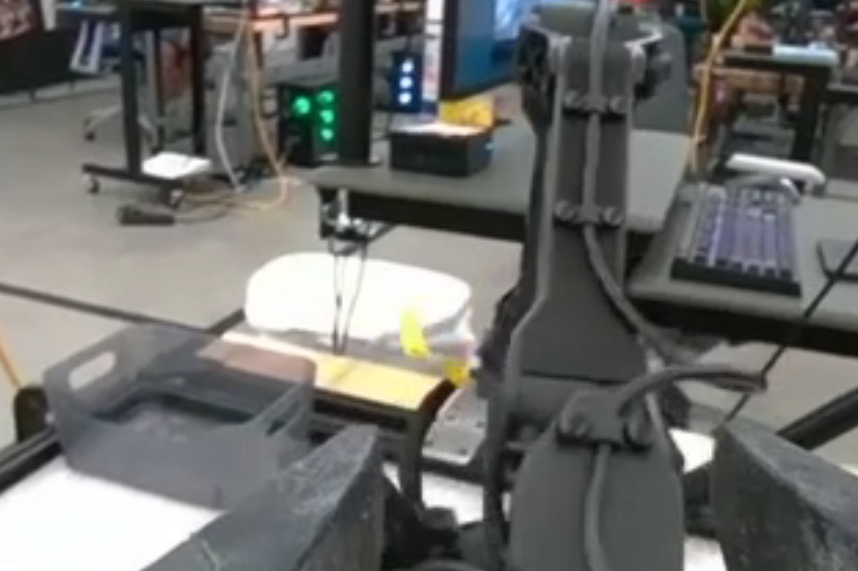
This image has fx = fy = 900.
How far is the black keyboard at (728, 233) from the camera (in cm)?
118.3
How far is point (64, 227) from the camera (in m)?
3.819
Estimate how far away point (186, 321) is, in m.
3.041
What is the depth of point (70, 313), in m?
3.044
